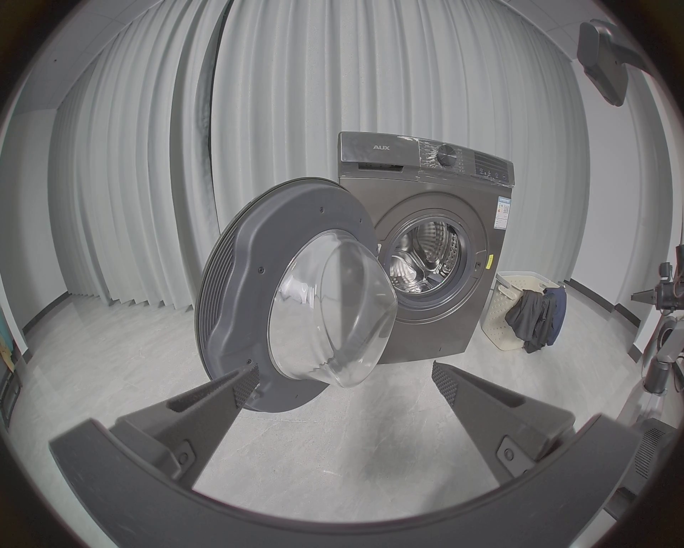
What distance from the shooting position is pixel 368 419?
1.721 ft

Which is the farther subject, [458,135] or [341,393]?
[458,135]

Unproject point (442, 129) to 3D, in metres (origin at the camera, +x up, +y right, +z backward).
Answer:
(0.841, 0.586, -0.827)

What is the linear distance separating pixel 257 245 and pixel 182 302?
1198 mm

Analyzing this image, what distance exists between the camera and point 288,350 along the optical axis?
242 millimetres

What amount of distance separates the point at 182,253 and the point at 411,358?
1311mm

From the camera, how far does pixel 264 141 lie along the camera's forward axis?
79.7 cm

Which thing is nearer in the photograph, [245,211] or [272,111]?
[245,211]

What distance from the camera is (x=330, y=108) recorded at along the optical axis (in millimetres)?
745

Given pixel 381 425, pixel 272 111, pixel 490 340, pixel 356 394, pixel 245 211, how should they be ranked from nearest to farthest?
pixel 245 211 < pixel 381 425 < pixel 356 394 < pixel 272 111 < pixel 490 340

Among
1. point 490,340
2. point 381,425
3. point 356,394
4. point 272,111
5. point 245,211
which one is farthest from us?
point 490,340

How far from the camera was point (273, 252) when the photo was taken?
0.704 ft

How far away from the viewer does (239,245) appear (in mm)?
189

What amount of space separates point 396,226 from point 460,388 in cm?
49.9

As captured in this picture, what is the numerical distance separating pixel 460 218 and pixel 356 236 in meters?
0.38

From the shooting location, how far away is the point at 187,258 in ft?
2.98

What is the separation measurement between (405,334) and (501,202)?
0.58m

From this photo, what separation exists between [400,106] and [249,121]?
31.03 inches

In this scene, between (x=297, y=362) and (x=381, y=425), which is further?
(x=381, y=425)

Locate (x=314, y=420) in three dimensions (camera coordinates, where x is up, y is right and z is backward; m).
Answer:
(-0.500, -0.093, -0.525)

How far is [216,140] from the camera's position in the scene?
733 mm

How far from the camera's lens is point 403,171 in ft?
1.45

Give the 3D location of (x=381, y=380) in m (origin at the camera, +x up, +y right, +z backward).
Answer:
(-0.433, 0.157, -0.676)
